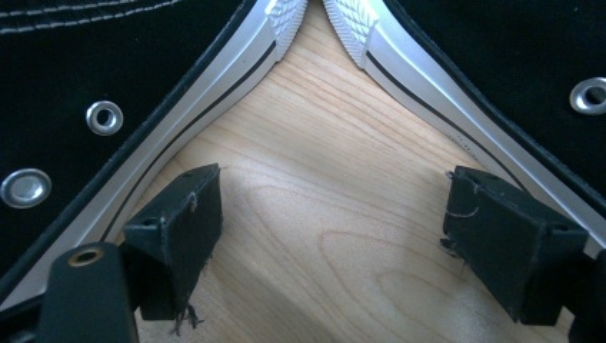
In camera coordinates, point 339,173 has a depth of 4.5 in.
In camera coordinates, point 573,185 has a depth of 3.0 in.
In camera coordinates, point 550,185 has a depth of 3.3 in.
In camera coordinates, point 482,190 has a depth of 3.0 in.
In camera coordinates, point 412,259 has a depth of 3.9 in.
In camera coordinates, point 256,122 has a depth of 4.9 in.
